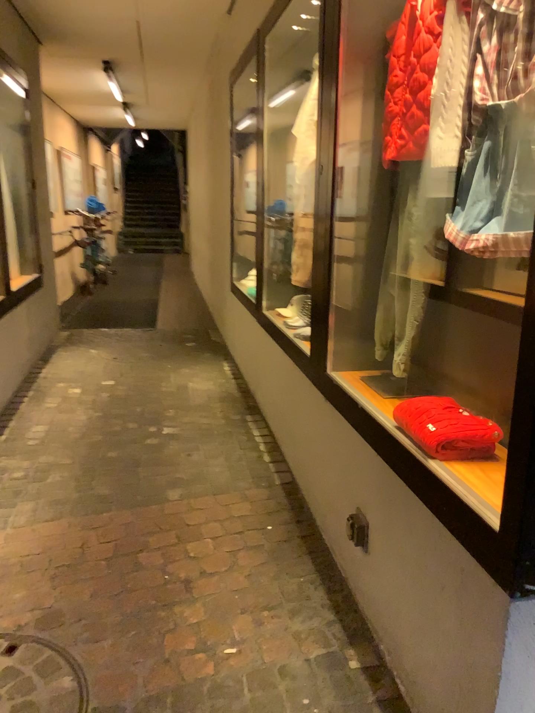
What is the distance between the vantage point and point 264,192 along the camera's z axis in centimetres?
344

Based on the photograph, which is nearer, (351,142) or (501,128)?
(501,128)

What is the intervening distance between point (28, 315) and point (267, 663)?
3.45m

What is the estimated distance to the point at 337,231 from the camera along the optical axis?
2.10 metres

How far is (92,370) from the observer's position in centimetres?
438

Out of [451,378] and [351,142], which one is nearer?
[451,378]

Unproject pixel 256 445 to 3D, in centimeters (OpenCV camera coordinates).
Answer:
(-5, 52, 315)

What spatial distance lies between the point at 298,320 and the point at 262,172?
1.35m

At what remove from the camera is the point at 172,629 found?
1796 mm

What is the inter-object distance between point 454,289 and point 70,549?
5.35 ft

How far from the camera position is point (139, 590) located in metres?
1.97

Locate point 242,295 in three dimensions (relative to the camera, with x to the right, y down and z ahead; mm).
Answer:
(-161, -359, 3971)

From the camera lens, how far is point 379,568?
5.51ft

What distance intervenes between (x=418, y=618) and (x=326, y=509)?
2.37ft

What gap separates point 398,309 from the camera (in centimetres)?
186

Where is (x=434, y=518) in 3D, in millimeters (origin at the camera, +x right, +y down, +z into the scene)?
(375, 378, 1318)

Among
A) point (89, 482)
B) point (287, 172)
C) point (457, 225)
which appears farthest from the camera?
point (287, 172)

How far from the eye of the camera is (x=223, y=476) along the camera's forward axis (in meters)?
2.80

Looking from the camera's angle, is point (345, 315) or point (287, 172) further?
point (287, 172)

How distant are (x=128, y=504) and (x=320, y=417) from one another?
3.08ft

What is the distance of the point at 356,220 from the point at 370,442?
31.8 inches

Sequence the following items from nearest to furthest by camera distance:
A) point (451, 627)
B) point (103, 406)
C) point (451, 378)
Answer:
point (451, 627)
point (451, 378)
point (103, 406)

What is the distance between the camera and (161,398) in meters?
3.83
